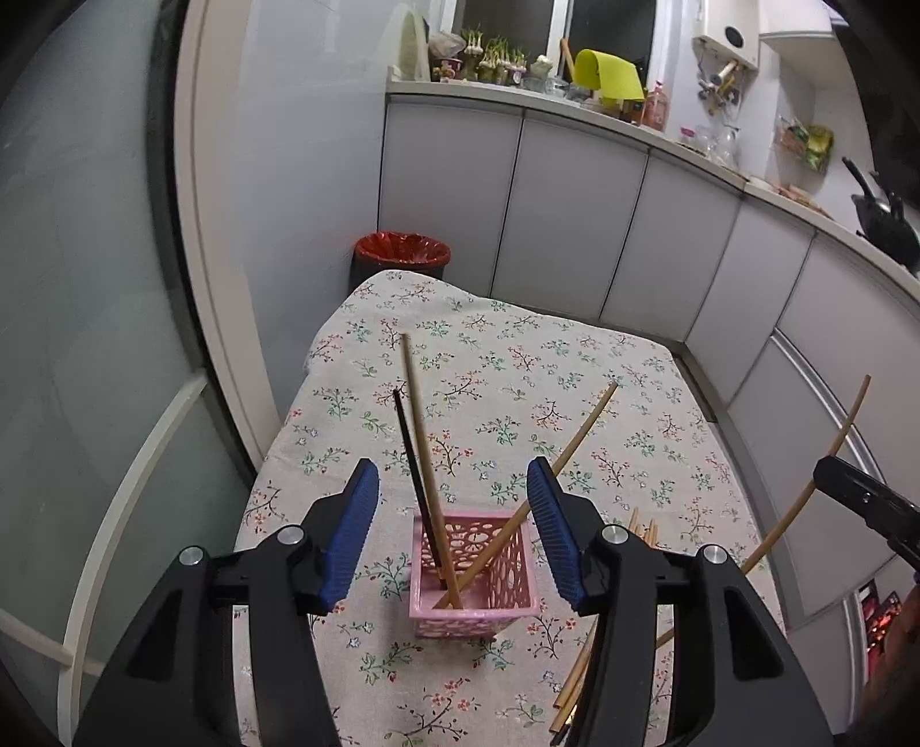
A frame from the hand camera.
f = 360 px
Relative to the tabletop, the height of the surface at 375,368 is 0.000 m.
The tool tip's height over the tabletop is 0.198 m.
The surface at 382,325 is 0.016 m above the tabletop.
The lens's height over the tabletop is 0.310 m.
